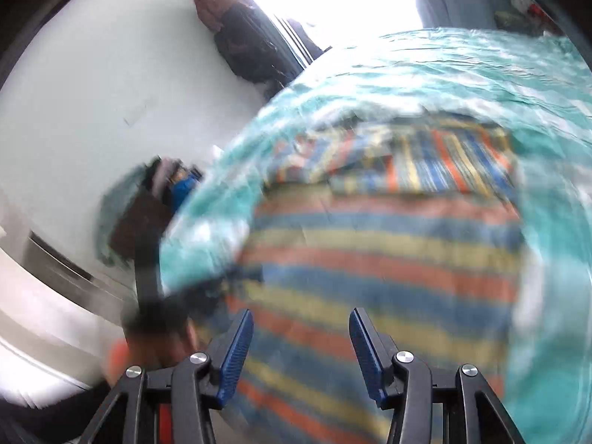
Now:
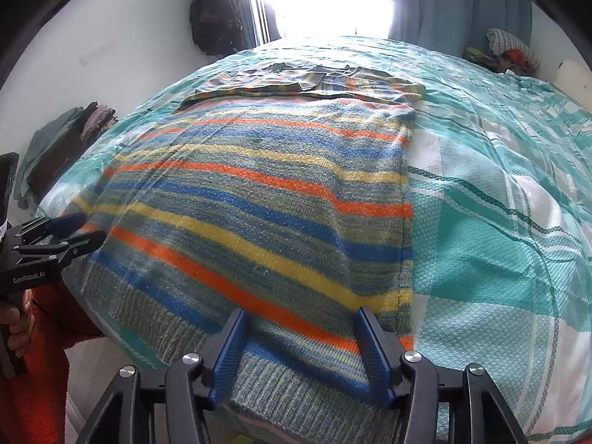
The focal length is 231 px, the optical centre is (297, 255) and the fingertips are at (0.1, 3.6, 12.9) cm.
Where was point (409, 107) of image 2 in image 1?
[516, 212]
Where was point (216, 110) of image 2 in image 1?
[314, 229]
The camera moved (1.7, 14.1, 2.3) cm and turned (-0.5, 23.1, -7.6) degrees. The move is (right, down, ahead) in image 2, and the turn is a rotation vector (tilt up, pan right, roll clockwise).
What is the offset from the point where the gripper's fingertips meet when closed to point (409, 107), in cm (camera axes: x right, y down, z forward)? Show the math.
Same point in image 1: (516, 212)
Lens distortion: too large to triangulate
Estimated depth ≈ 19.6 cm
Right of the camera ≈ 12.5 cm
Down from the camera ≈ -16.6 cm
From the fingertips = (right, down, depth) - fingertips = (12.5, -16.6, 19.6) - (0.1, 3.6, 12.9) = (12.4, -20.2, 6.7) cm
Between the fingers? no
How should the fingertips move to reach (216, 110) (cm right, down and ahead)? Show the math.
Same point in image 1: (314, 229)
Lens distortion: too large to triangulate
Estimated depth ≈ 23.1 cm
Right of the camera ≈ -10.0 cm
Down from the camera ≈ -18.0 cm
From the fingertips = (right, down, depth) - fingertips = (-10.0, -18.0, 23.1) - (0.1, 3.6, 12.9) = (-10.1, -21.6, 10.2) cm
Between the fingers? no
